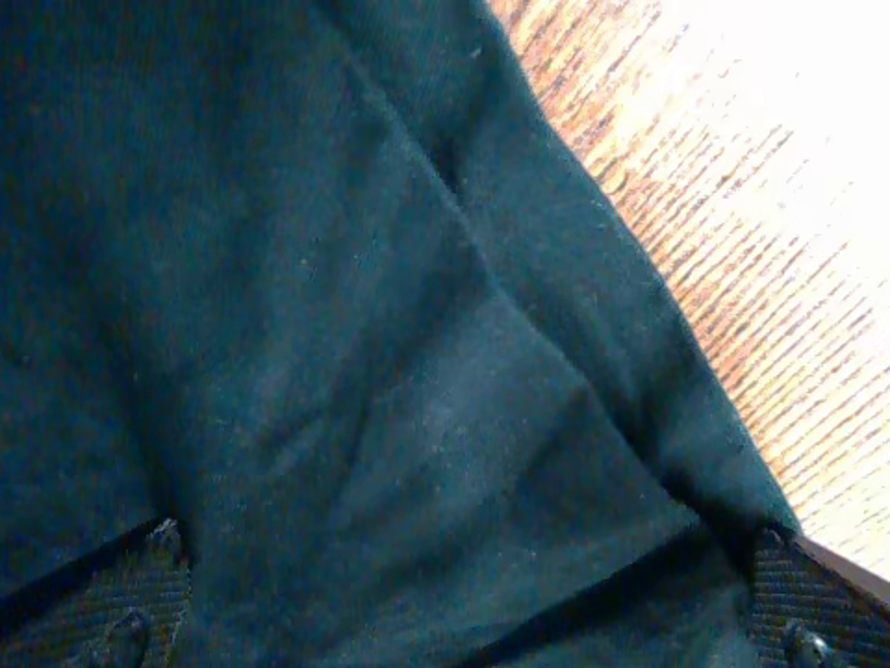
Prompt: End effector frame, image vertical: up or down toward the black cloth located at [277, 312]?
Response: up

Prompt: What is the lateral distance, with direction, from the gripper tips to the black cloth? I need it in centimetres. Number only. Count left as positive.
Response: 2.4

